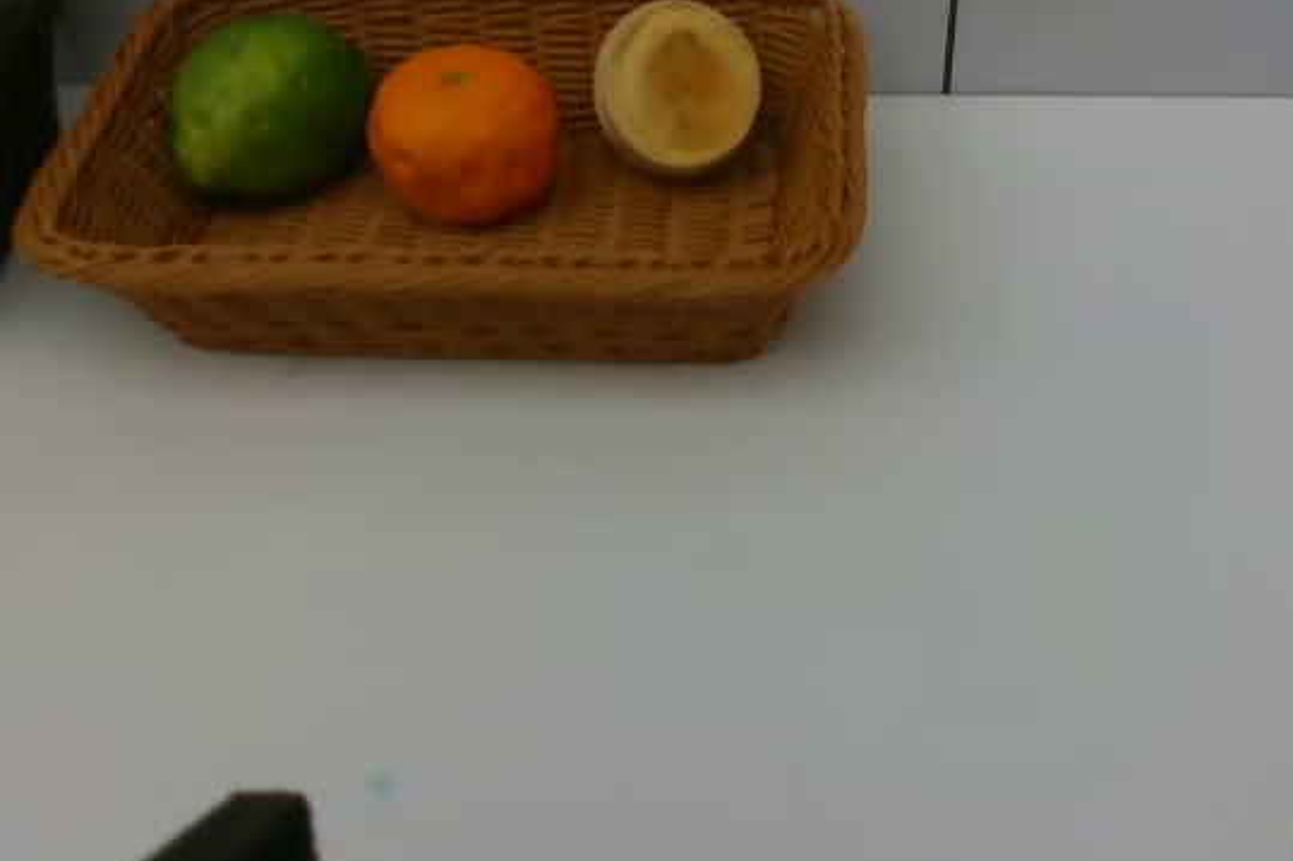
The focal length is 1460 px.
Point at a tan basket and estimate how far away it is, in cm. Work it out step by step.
Position in the image: (483, 296)
Endpoints: (45, 164), (865, 174)
Size in pixels = sqrt((865 - 45)^2 + (174 - 164)^2) = 820 px
Real size ≈ 31.6 cm
Depth = focal length * real size / size in pixels = 1460 * 31.6 / 820 = 56.3 cm
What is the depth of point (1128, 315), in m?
0.62
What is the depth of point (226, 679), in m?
0.48
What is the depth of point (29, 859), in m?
0.43
